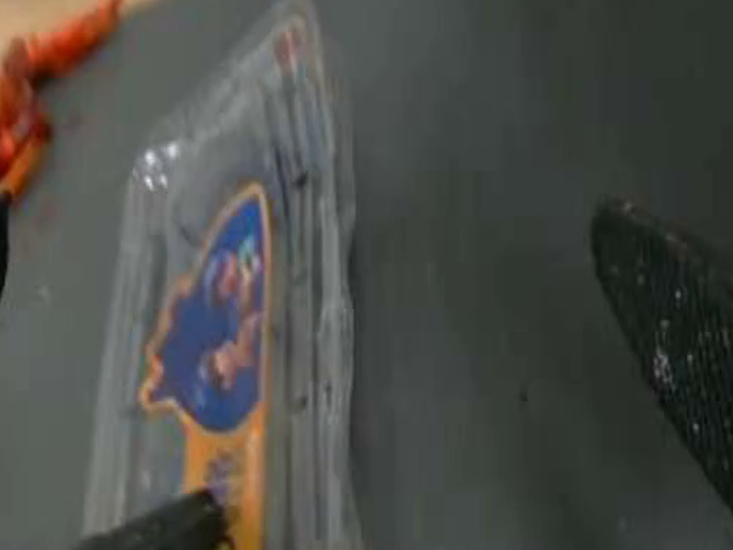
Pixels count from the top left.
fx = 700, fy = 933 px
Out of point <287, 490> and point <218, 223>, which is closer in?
Point <287, 490>.
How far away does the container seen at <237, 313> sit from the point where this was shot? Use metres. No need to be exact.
0.27 m.
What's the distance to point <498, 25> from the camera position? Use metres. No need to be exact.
0.30 m.
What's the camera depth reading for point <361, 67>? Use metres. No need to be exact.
0.33 m.
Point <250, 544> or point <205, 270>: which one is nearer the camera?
Point <250, 544>.
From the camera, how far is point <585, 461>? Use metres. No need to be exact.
0.20 m.
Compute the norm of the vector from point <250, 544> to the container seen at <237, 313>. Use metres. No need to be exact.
0.07 m.
